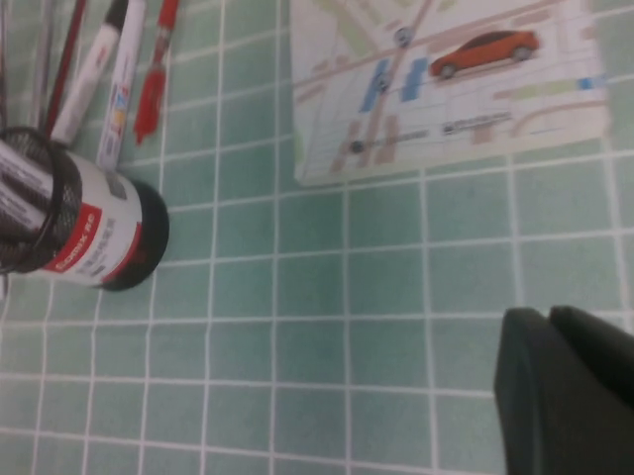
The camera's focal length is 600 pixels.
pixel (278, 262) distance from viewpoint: 374 millimeters
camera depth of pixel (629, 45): 311 millimeters
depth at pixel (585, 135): 305 millimeters
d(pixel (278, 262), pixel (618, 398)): 303 millimeters
